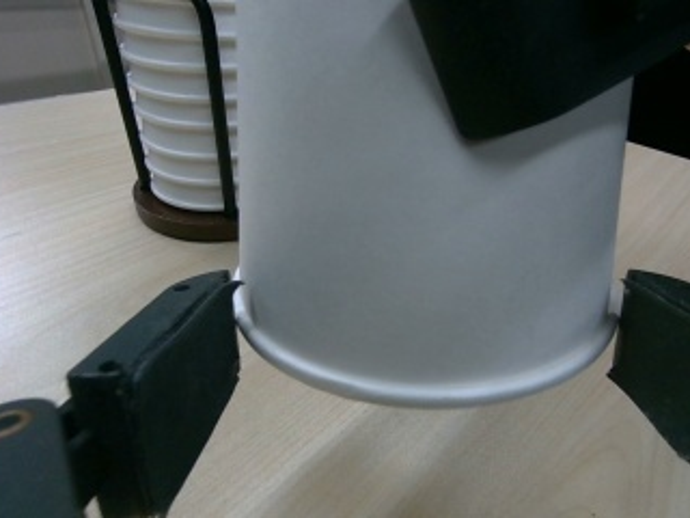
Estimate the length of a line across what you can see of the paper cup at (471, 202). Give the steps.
Actual size ≈ 6.7 cm
Edges: (241, 201), (618, 204)
Size in pixels = √((618 - 241)² + (204 - 201)²) = 377 px
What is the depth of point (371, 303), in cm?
7.4
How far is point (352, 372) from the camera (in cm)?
7.8
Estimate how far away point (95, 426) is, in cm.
6.0
